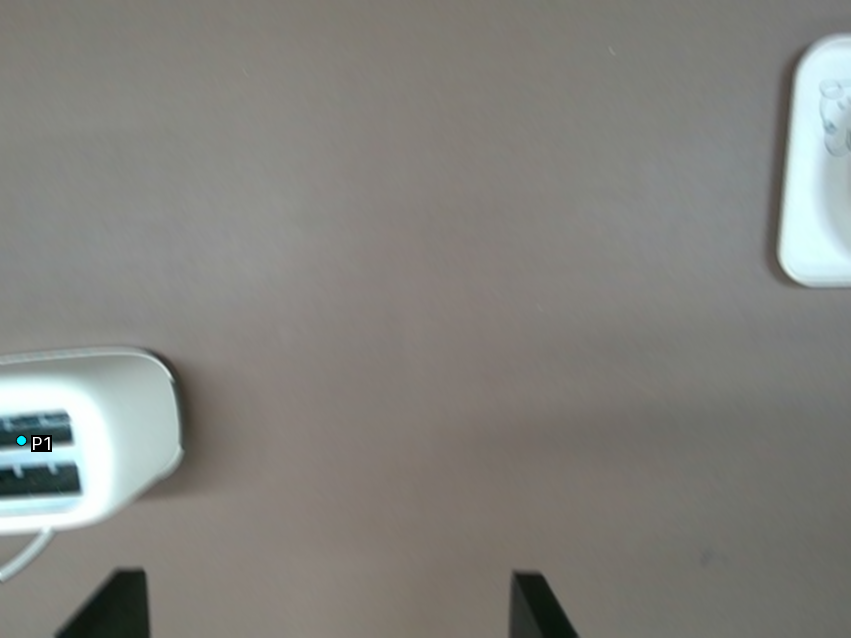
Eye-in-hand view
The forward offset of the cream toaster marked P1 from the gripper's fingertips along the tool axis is 339 millimeters.
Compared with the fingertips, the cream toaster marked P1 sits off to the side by 275 millimeters left.
